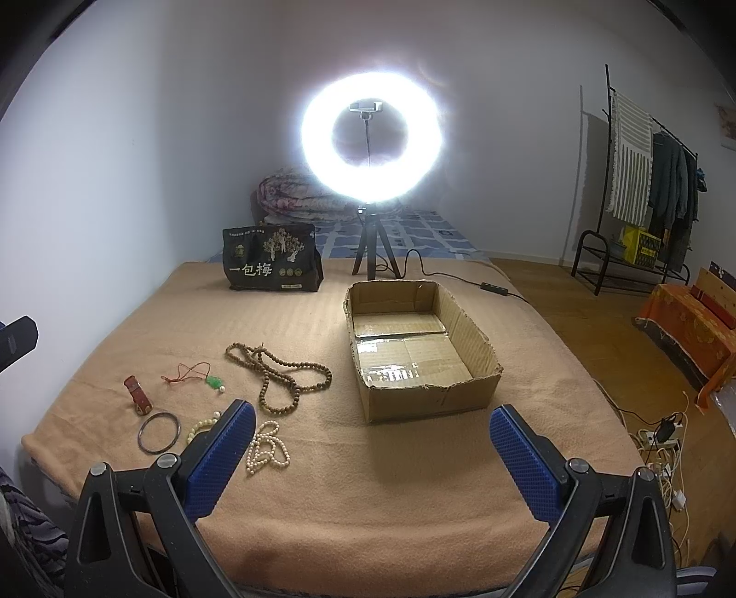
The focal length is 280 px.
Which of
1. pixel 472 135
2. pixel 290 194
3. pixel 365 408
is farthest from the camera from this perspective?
pixel 472 135

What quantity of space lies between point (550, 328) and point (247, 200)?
1348mm

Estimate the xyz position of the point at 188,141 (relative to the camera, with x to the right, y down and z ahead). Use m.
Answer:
(-0.607, -0.598, 0.662)

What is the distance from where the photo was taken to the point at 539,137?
4.723 ft

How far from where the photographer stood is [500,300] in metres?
0.609

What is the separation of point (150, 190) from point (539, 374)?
100.4 centimetres

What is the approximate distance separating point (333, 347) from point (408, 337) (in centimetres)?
12.2

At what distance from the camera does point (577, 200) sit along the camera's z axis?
1.654m

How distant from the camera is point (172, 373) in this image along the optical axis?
374mm

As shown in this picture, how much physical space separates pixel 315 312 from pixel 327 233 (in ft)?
2.244

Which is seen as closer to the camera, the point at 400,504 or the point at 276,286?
the point at 400,504

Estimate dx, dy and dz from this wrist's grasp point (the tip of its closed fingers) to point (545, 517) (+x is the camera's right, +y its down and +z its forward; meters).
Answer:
(0.050, 0.021, -0.074)

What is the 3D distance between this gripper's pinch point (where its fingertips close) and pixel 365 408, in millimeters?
204

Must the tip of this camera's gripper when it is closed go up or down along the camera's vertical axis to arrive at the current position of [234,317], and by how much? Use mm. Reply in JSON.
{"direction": "up", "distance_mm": 41}

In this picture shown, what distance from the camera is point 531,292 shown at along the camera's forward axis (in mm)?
1463

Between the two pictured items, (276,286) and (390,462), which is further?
(276,286)

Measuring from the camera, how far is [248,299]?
23.16 inches

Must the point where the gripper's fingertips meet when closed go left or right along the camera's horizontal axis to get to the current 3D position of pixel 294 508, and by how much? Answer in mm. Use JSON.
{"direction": "left", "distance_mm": 75}

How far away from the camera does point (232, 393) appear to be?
353 mm

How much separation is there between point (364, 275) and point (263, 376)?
41.1cm

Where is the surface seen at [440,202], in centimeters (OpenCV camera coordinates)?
(47.4, -79.3, 175.6)

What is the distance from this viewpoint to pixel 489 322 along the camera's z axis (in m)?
0.523

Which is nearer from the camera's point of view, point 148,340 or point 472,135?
point 148,340

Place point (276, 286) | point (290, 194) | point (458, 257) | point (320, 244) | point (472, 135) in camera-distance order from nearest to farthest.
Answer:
point (276, 286) < point (458, 257) < point (320, 244) < point (290, 194) < point (472, 135)

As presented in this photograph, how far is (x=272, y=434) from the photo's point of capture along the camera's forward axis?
301 mm

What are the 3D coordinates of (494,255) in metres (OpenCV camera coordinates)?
(0.936, -0.480, 1.950)

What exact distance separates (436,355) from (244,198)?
3.975 feet
